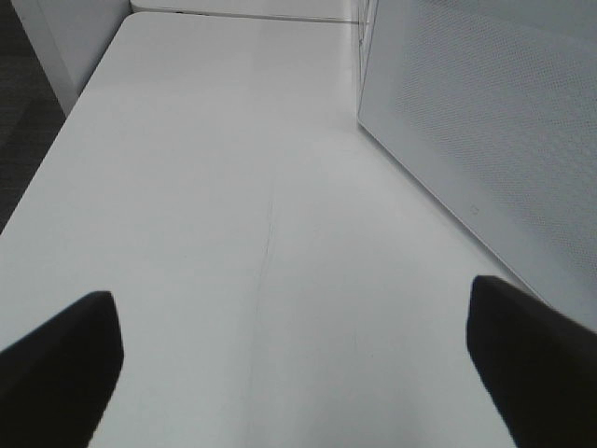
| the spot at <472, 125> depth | 15.4 inches |
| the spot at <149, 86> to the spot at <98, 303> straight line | 21.1 inches |
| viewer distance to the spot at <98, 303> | 4.3 inches |
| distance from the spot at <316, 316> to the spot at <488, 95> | 8.9 inches |
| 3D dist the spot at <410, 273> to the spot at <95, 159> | 13.9 inches |
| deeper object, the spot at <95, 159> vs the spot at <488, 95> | the spot at <95, 159> |
